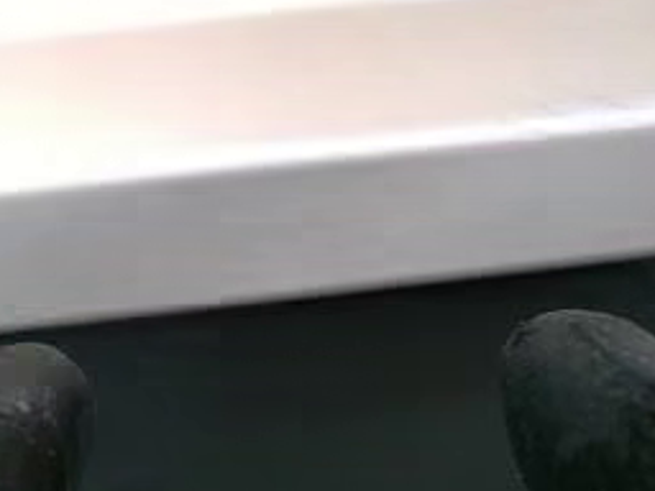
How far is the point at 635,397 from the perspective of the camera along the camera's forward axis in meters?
0.083

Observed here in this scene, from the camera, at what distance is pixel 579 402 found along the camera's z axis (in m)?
0.088

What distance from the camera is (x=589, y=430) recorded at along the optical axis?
85 millimetres

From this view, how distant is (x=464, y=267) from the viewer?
0.196 meters

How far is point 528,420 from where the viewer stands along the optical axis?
9.6 centimetres

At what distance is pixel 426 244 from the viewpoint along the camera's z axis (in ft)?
0.622

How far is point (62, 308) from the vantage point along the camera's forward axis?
7.07 inches

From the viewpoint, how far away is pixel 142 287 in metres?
0.181
